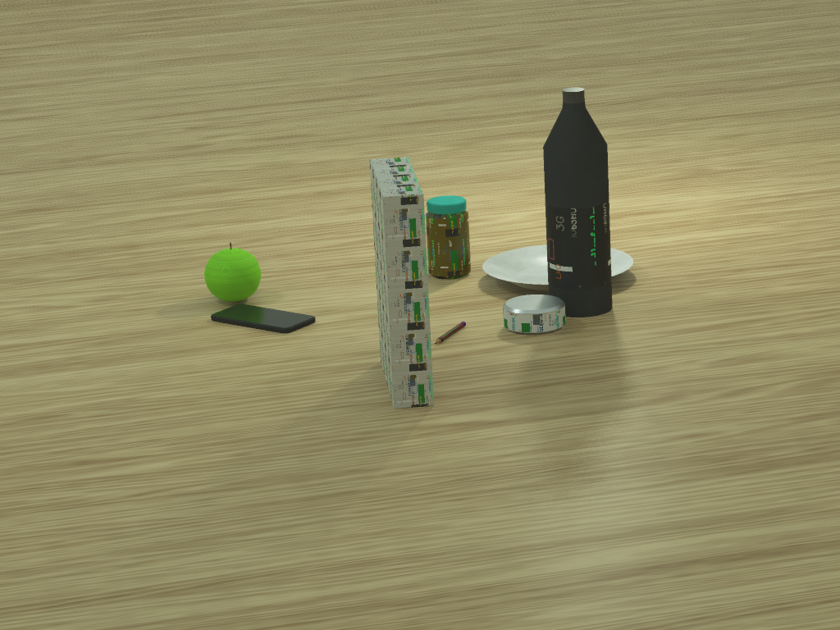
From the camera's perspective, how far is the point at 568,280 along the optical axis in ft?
12.953

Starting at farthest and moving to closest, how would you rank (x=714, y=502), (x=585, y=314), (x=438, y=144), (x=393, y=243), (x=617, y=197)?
1. (x=438, y=144)
2. (x=617, y=197)
3. (x=585, y=314)
4. (x=393, y=243)
5. (x=714, y=502)

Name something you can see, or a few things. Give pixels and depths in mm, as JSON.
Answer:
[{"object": "bottle", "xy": [577, 211], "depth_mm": 3917}, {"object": "jar", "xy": [448, 237], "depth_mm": 4154}]

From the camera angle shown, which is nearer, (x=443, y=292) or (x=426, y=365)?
(x=426, y=365)

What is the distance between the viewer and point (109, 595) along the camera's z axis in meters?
3.049

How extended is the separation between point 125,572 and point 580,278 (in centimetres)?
104.3

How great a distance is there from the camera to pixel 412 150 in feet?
16.352

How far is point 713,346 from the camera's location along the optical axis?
380.0 cm

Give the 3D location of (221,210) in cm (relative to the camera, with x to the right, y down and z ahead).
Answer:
(-32.0, -16.9, 464.0)

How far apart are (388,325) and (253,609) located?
0.687 m

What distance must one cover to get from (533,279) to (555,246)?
20.2 cm

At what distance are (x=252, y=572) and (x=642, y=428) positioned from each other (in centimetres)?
61.8

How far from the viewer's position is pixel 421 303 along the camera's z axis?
11.734 feet

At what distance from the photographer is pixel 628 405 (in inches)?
140.93

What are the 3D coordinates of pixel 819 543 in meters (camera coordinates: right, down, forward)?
(0.430, 0.246, 3.096)

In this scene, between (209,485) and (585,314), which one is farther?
(585,314)

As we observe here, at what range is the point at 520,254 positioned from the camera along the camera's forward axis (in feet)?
13.864

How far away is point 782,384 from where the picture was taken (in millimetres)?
3632
